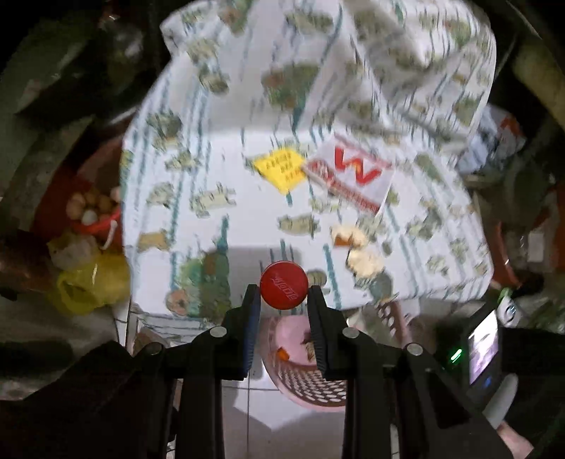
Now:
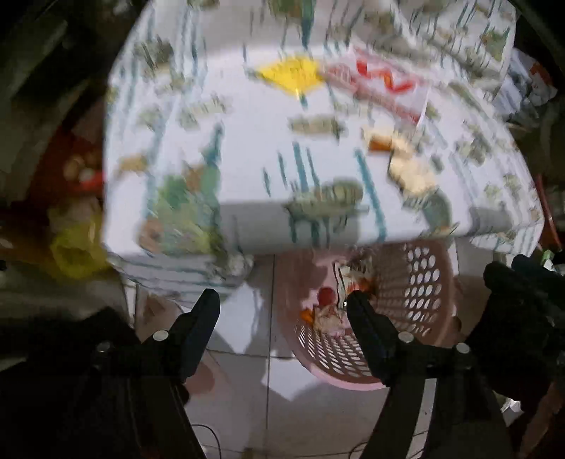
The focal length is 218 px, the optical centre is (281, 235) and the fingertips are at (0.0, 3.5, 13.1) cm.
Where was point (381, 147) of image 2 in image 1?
[343, 243]
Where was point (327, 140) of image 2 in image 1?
[305, 237]
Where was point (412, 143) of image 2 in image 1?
[369, 234]
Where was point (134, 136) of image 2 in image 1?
[150, 209]
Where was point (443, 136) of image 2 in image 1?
[397, 222]
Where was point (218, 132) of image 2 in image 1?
[225, 224]
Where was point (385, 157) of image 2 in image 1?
[345, 250]
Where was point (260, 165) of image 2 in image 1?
[258, 258]
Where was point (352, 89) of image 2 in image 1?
[327, 186]
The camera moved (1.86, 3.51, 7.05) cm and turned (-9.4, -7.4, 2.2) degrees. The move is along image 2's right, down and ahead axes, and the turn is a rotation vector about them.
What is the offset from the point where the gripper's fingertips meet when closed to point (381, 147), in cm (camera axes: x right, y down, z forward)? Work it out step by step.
Same point in image 1: (343, 243)
Lens distortion: too large to triangulate
Depth by eye ≈ 14.7 cm
Right of the camera ≈ 7.8 cm
Down from the camera ≈ -6.9 cm
From the fingertips = (right, down, depth) - fingertips = (7.8, -6.9, 14.7) - (0.0, 3.5, 13.1) = (7.8, -10.4, 1.6) cm
Is that point where the fingertips would close? no
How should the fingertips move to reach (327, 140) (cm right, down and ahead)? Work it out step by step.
Same point in image 1: (305, 237)
Lens distortion: too large to triangulate
Depth by eye ≈ 14.9 cm
Right of the camera ≈ 3.5 cm
Down from the camera ≈ -7.1 cm
From the fingertips = (right, down, depth) - fingertips = (3.5, -7.1, 14.9) - (0.0, 3.5, 13.1) = (3.5, -10.6, 1.8) cm
Is that point where the fingertips would close? no
